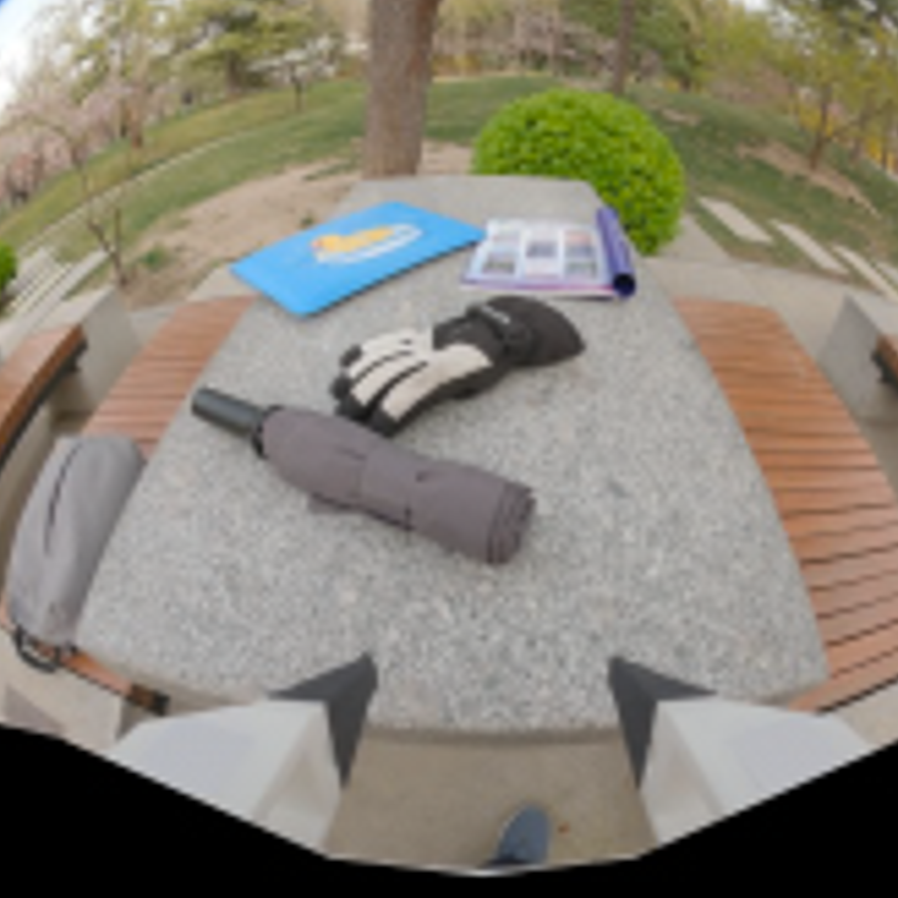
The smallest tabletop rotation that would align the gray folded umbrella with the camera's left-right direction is 28 deg.
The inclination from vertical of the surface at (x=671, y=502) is 90 deg.
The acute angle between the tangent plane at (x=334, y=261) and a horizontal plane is 5 deg.
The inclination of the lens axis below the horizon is 46 deg.
